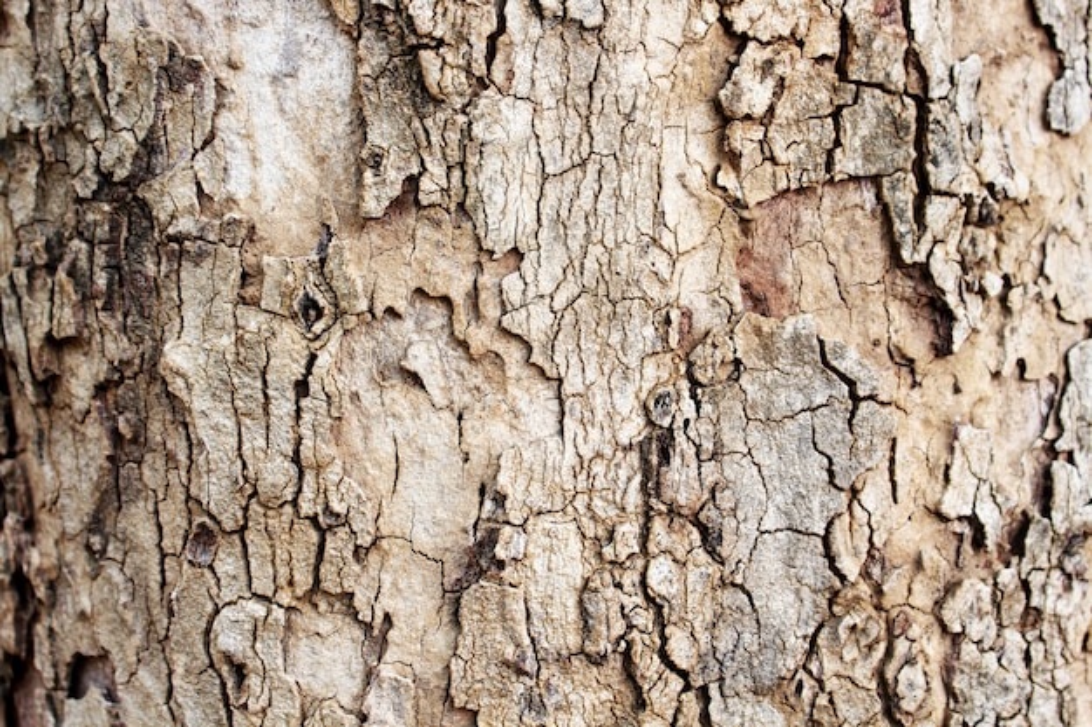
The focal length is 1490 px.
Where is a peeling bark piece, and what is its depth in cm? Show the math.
Pixel: (876, 135)
Endpoints: (853, 175), (897, 96)
Apparent size = sqrt((897 - 853)^2 + (175 - 96)^2) = 90 px
Physical size ≈ 2.6 cm
Distance = focal length * physical size / apparent size = 1490 * 2.6 / 90 = 43.0 cm
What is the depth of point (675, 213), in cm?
42.8
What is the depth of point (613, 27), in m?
0.420
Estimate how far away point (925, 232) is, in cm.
43.7
